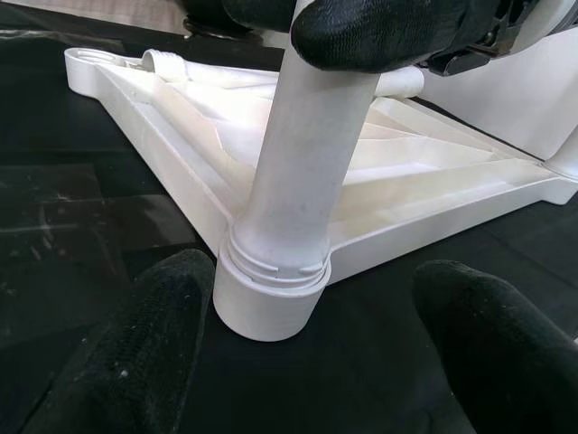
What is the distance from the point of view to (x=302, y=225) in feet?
0.462

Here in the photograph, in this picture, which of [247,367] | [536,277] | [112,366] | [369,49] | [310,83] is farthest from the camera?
[536,277]

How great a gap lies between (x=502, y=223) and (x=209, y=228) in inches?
11.21

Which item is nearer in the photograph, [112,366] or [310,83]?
[112,366]

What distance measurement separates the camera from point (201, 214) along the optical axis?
0.206m

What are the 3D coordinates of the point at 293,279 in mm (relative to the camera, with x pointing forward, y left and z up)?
(150, -1, -25)

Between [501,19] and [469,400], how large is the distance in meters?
0.129

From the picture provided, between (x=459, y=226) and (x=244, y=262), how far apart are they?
0.686 ft

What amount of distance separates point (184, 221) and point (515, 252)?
0.271 metres

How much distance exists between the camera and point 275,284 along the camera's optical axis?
0.490 ft

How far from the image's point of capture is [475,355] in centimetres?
7.3

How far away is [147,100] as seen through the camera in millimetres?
325

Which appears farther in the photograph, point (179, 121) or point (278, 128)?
point (179, 121)

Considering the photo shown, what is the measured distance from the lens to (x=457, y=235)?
0.968 feet

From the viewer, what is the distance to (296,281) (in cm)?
15.0

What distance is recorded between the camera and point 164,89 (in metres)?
0.312

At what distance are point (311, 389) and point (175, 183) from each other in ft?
0.483

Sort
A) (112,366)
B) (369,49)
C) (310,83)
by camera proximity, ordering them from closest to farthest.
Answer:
(112,366) < (369,49) < (310,83)

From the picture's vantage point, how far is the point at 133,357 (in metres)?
0.060

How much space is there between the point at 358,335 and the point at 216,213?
9.7cm

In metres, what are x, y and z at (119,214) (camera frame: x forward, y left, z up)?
(0.214, 0.102, 0.003)

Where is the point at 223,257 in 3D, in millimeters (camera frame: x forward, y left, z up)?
(157, 29, -16)
